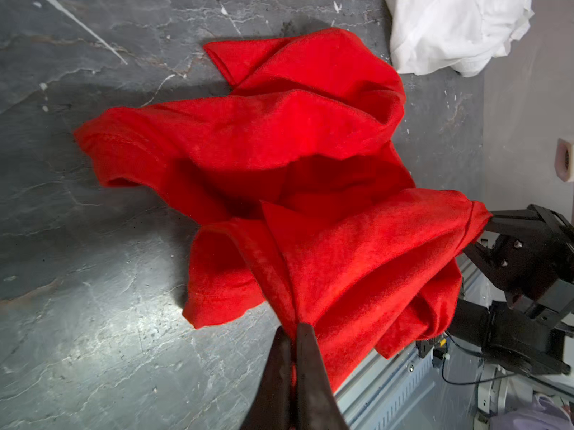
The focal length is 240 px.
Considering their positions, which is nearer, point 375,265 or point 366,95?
point 375,265

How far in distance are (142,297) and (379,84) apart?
23.7 centimetres

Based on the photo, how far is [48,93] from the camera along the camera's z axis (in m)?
0.12

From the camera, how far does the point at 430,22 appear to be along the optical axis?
269 mm

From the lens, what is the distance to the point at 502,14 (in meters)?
0.30

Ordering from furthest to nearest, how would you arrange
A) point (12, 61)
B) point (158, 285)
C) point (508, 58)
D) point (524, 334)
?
1. point (508, 58)
2. point (524, 334)
3. point (158, 285)
4. point (12, 61)

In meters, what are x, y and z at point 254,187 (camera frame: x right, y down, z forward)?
(-0.021, -0.018, 0.164)

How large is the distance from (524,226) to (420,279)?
129 mm

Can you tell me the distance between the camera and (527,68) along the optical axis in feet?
1.69

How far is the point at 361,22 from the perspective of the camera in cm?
25.3

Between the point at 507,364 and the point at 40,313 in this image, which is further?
the point at 507,364

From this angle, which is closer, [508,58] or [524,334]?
[524,334]

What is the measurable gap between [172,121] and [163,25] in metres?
0.06

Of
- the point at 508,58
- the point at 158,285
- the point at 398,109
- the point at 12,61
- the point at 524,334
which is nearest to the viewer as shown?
the point at 12,61

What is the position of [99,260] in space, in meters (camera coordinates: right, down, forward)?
(-0.104, 0.023, 0.138)

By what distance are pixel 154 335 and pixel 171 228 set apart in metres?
0.06

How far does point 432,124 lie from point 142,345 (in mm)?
449

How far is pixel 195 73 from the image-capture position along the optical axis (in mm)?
158

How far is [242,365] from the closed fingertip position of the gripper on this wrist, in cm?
12.7

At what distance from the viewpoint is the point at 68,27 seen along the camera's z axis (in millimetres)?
121

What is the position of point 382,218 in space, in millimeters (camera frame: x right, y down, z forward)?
(63, 2, 155)

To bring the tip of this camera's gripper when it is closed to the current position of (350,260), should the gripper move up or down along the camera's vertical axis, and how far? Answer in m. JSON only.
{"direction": "up", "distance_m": 0.025}

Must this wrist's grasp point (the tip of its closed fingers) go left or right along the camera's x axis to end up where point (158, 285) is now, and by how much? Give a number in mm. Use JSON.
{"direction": "left", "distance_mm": 84}

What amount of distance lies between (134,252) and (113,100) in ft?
0.27

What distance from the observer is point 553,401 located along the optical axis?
58.9cm

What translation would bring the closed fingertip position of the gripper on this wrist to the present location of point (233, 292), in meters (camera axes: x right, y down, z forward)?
(-0.036, -0.002, 0.056)

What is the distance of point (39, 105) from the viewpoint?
118mm
